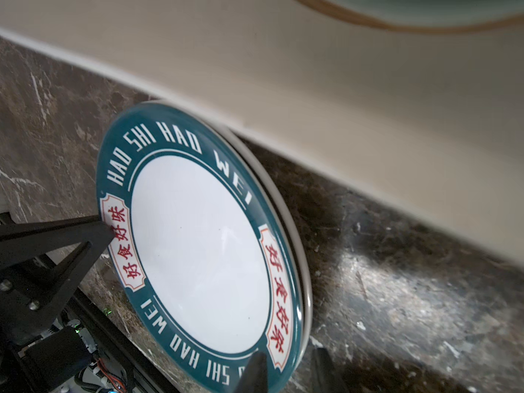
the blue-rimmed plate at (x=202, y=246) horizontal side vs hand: left
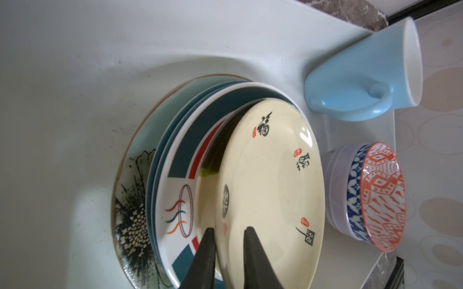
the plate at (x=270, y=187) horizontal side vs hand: right
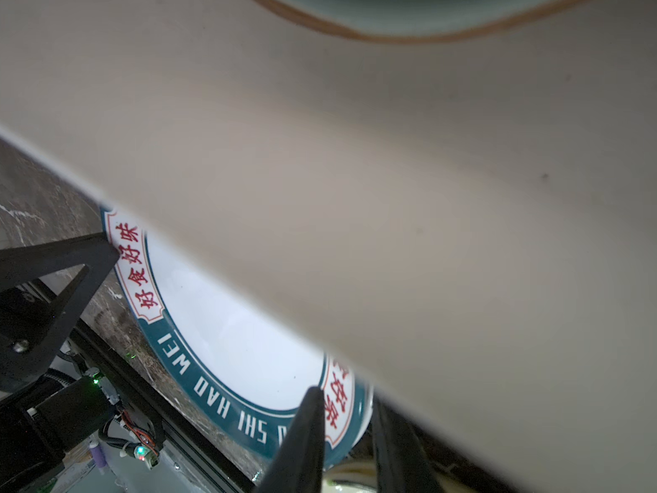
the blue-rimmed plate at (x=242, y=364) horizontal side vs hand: left
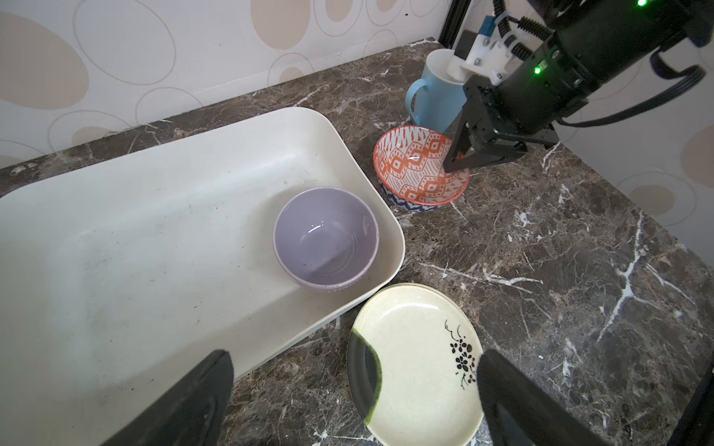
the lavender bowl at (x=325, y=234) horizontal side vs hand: left
